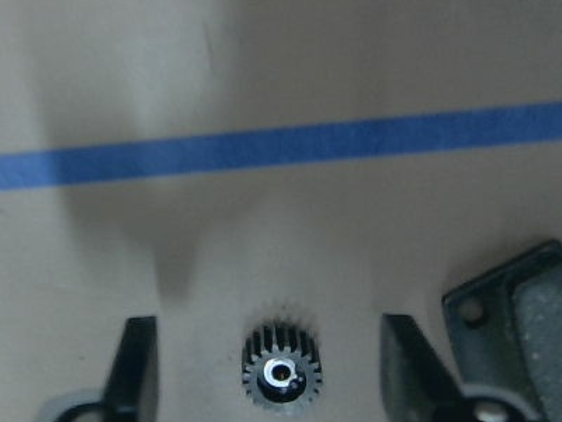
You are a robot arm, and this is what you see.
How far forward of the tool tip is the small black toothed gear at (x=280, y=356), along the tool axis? 0.5 in
